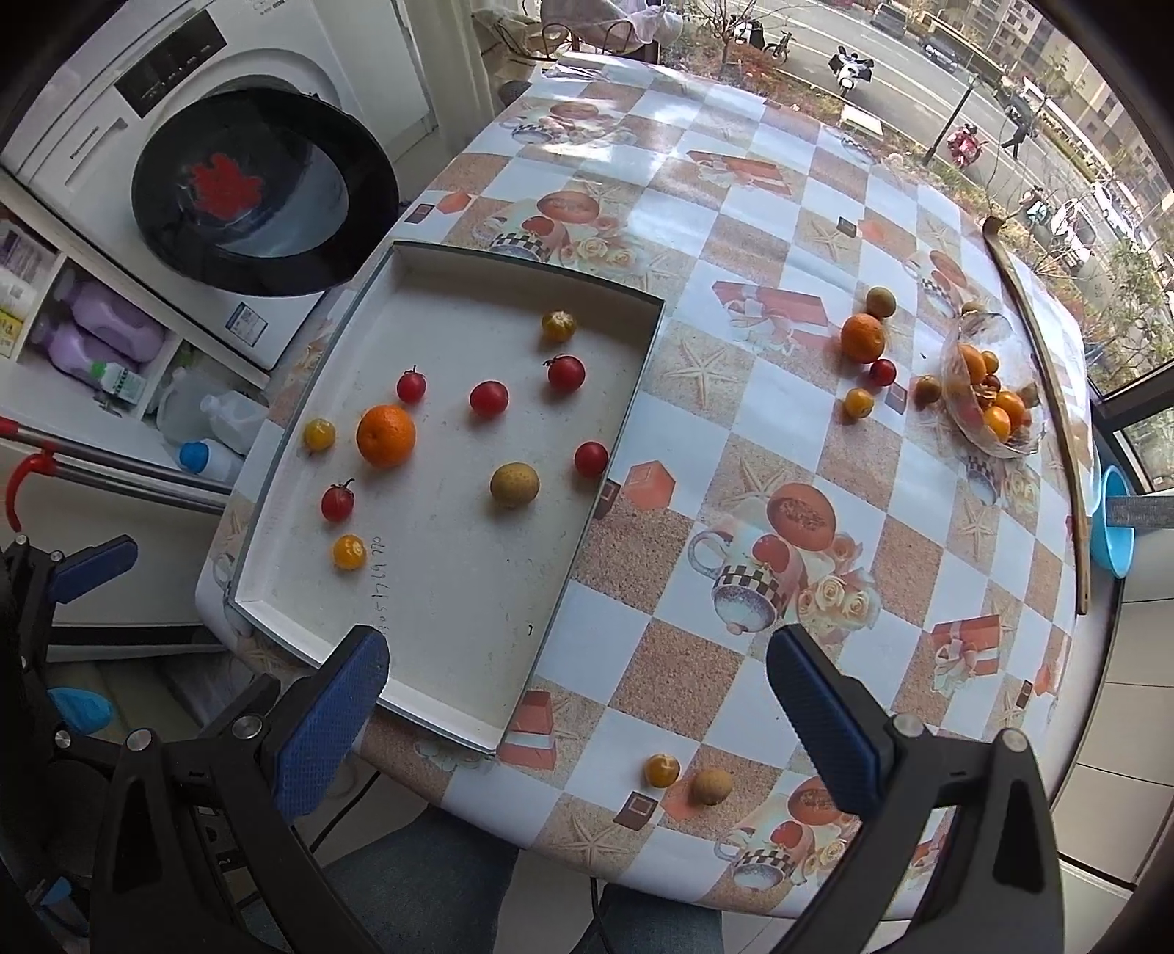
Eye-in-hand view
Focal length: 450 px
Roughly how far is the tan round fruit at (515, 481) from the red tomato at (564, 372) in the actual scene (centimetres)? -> Roughly 7.4 cm.
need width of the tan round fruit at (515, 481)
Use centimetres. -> Somewhere near 2.8 cm.
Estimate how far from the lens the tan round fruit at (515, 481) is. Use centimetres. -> Its depth is about 24.8 cm.
